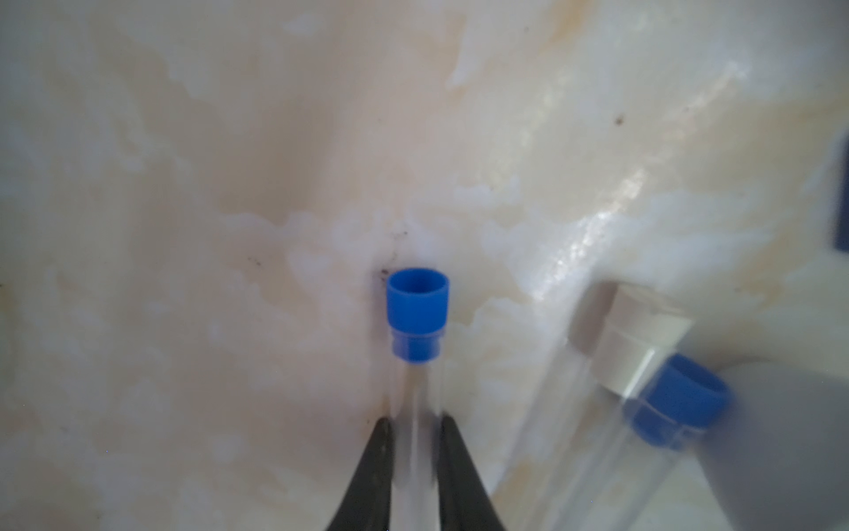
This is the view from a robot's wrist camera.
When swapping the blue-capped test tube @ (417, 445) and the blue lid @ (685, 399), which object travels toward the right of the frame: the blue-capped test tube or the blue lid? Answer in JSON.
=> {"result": "the blue-capped test tube"}
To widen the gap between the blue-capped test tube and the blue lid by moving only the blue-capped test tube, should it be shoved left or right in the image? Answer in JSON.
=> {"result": "left"}
